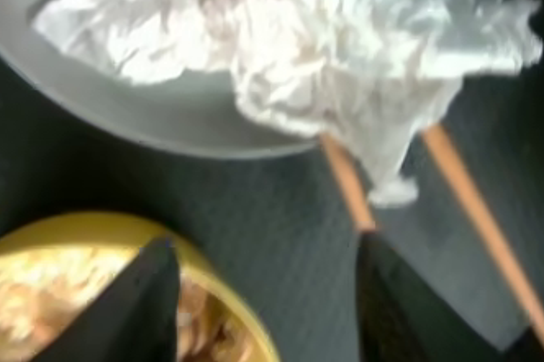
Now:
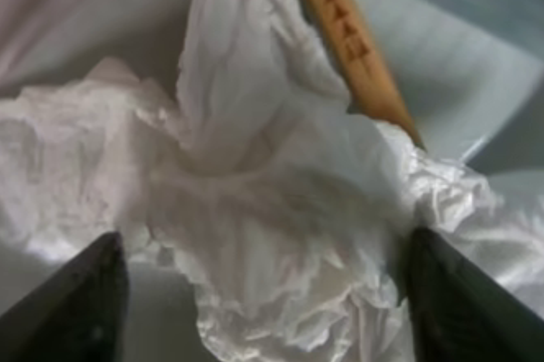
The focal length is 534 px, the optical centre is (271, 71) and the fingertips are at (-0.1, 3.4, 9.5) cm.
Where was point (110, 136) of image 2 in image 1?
out of view
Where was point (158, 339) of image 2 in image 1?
[209, 130]
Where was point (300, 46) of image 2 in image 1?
out of view
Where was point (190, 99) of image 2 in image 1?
out of view
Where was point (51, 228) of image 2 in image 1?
[138, 54]
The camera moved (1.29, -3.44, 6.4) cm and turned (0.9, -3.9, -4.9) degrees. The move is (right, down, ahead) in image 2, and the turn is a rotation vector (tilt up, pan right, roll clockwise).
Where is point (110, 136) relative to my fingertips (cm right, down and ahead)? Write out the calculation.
Match in image 1: out of view, so can't triangulate
Depth: about 9.4 cm
Right of the camera = (x - centre x) * depth / focal length = (110 - 271) * 9.4 / 534 = -2.8 cm
Down from the camera = (y - centre y) * depth / focal length = (136 - 71) * 9.4 / 534 = 1.1 cm
From the fingertips = (right, down, depth) - fingertips = (-2.8, 1.1, 9.4) - (-0.1, 3.4, 9.5) = (-2.7, -2.3, -0.1) cm
Is that point where the fingertips would close? no
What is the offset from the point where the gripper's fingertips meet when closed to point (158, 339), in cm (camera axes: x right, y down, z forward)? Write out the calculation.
Match in image 1: (209, 130)
Lens distortion: small
With the camera's turn undone = (209, 130) rotated by (-0.9, 3.9, 4.9) degrees = (240, 134)
Shift in y = 134 - 339 = -205 px
Pixels from centre = 134 - 71 = 63 px
Depth = (focal length * move down - pixels from centre * move ahead) / shift = (534 * (-3.44) - 63 * 6.4) / (-205) = (-1836.96 - 403.2) / (-205) = -2240.16 / (-205) = 10.9 cm
Right of the camera = (x - centre x) * depth / focal length = (158 - 271) * 10.9 / 534 = -2.3 cm
Down from the camera = (y - centre y) * depth / focal length = (339 - 71) * 10.9 / 534 = 5.5 cm
From the fingertips = (right, down, depth) - fingertips = (-2.3, 5.5, 10.9) - (-0.1, 3.4, 9.5) = (-2.2, 2.1, 1.4) cm
Is that point where the fingertips would close? no
